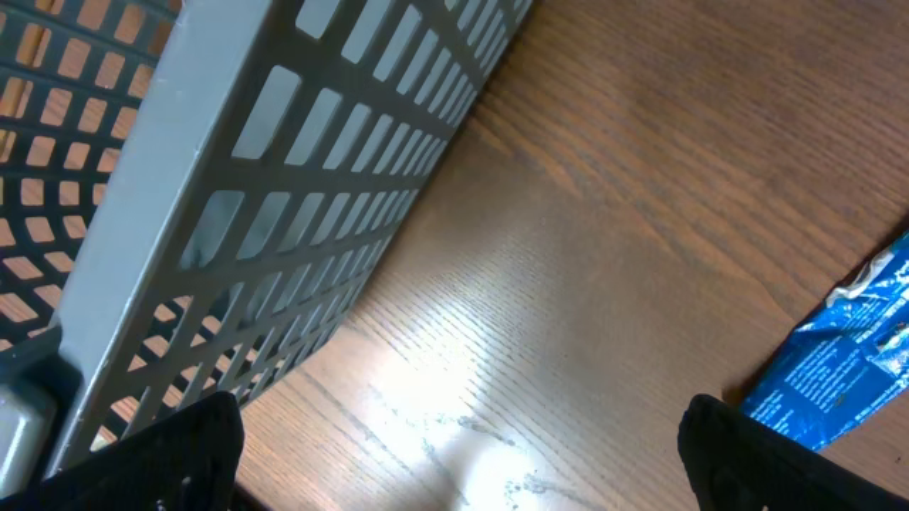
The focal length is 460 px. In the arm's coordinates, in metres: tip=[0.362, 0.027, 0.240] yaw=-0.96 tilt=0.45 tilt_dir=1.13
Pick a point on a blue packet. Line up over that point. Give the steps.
Blue packet: at (838, 371)
Where the gripper would land: (535, 278)
Offset right in the picture ≈ 0.184 m
Offset up in the picture ≈ -0.046 m
Picture right, in the arm's axes = (cos(yaw), sin(yaw)) = (cos(-0.96), sin(-0.96)) = (0.574, -0.819)
Picture up, in the arm's axes = (-sin(yaw), cos(yaw)) = (0.819, 0.574)
Move = offset right · picture right + offset up · picture up = 0.184 · (0.574, -0.819) + (-0.046) · (0.819, 0.574) = (0.068, -0.177) m
Goal = tip + move = (0.362, 0.027) + (0.068, -0.177) = (0.430, -0.150) m
Length of the move = √(0.068² + (-0.177)²) = 0.190 m
Lined up to begin with (within 0.02 m)? 0.190 ≥ 0.02, so no
